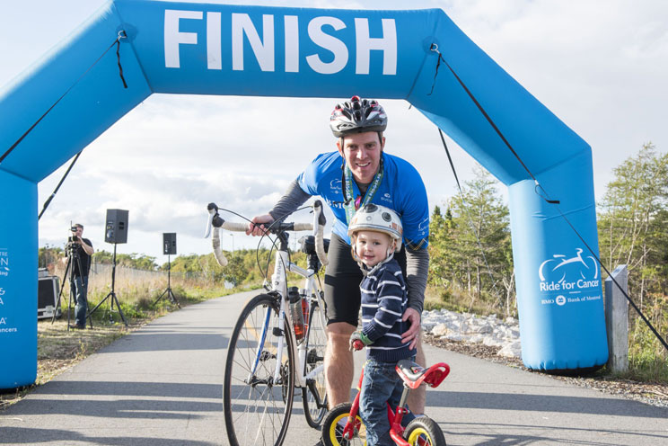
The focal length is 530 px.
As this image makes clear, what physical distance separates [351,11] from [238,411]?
4.15 m

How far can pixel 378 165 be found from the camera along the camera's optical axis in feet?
9.73

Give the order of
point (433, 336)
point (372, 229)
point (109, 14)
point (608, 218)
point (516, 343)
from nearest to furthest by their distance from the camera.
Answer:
point (372, 229), point (109, 14), point (516, 343), point (433, 336), point (608, 218)

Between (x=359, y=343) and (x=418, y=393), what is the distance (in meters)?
0.69

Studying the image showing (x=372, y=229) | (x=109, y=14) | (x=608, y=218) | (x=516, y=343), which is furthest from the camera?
(x=608, y=218)

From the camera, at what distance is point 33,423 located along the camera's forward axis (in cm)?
397

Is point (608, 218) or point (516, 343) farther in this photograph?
point (608, 218)

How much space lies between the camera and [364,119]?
2.84 meters

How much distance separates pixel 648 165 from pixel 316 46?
5559 centimetres

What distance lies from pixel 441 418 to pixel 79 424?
2.77m

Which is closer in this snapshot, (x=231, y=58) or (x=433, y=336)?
(x=231, y=58)

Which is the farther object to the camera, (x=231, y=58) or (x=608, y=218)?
(x=608, y=218)

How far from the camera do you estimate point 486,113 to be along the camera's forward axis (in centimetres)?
542

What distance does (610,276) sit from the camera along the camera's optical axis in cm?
578

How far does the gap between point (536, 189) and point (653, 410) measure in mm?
2331

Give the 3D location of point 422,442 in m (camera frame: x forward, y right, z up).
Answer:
(2.47, 0.41, -1.03)

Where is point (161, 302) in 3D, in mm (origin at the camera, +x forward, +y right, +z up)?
(17484, -5703, -2622)

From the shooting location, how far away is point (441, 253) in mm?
51625

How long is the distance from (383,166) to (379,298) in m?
0.80

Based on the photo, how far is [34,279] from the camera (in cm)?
520

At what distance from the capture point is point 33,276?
204 inches

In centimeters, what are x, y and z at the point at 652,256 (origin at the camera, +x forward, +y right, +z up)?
(4984, 2994, -317)

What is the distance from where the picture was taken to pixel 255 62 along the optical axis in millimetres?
5266
